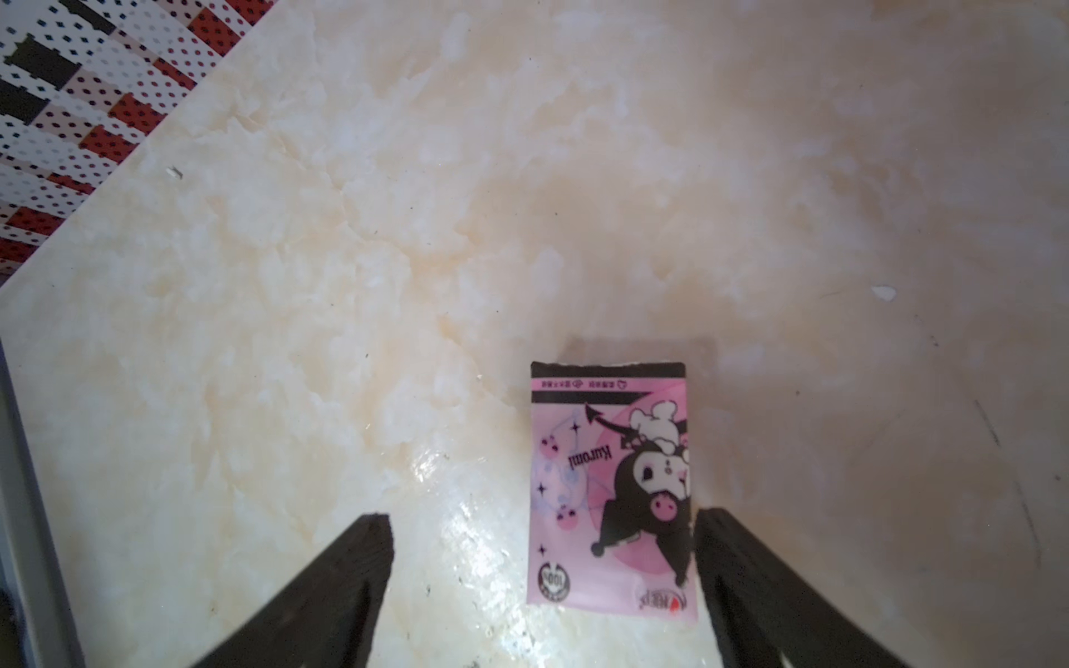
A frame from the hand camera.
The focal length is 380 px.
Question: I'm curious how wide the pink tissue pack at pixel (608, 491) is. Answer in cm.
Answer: About 5.0 cm.

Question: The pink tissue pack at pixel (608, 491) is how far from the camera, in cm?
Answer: About 11.8 cm.

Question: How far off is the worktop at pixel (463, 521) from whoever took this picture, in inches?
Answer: About 6.0 in.

